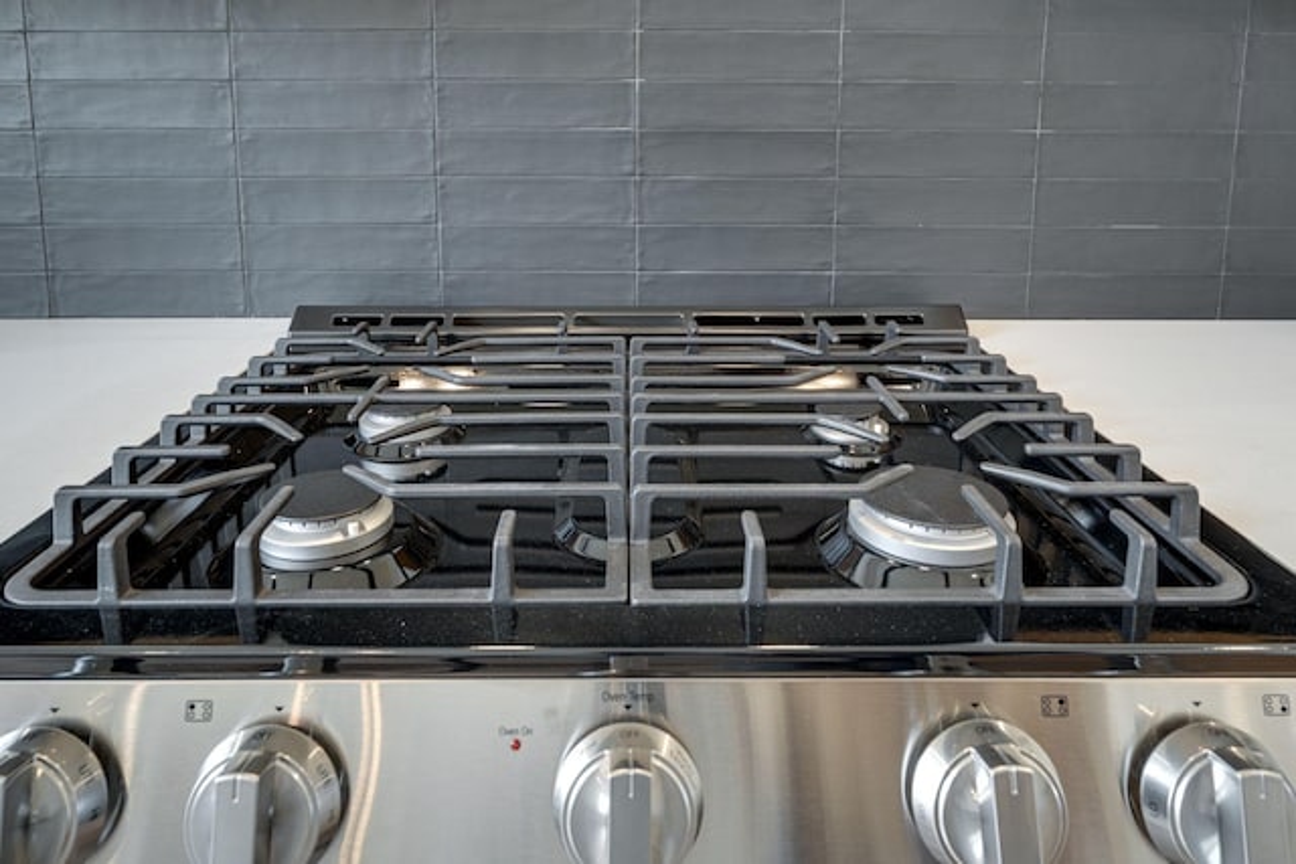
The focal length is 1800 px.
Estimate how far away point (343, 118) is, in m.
1.886
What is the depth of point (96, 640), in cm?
114.7
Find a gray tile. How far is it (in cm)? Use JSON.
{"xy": [128, 55], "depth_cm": 187.0}
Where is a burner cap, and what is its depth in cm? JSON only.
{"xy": [928, 519], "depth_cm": 123.8}
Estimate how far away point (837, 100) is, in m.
1.887
